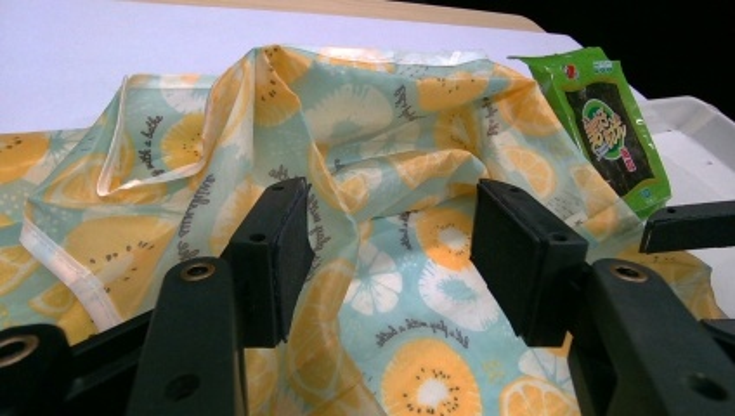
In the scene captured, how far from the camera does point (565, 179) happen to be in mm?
202

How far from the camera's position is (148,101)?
18.8 centimetres

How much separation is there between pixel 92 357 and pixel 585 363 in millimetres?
91

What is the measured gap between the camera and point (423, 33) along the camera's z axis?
405 mm

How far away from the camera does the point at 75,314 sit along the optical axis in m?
0.123

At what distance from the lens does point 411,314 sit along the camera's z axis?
0.628 feet

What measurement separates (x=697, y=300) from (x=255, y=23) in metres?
0.355

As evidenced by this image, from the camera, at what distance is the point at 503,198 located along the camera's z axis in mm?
97

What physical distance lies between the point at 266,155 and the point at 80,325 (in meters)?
0.082

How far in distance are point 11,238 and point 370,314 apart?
14.9 centimetres

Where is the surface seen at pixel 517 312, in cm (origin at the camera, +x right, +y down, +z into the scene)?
(3.5, 2.5, 8.8)

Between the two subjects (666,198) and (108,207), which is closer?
(108,207)

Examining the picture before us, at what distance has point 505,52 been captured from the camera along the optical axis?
44.3 centimetres

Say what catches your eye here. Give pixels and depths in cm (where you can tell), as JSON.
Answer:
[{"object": "green packet", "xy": [605, 122], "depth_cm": 28.3}, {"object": "bag", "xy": [408, 130]}]

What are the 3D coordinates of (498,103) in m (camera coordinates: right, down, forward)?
(0.075, -0.060, 0.216)

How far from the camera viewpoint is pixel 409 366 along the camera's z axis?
0.571ft

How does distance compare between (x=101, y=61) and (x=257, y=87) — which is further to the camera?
(x=101, y=61)

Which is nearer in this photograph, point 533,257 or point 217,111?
point 533,257
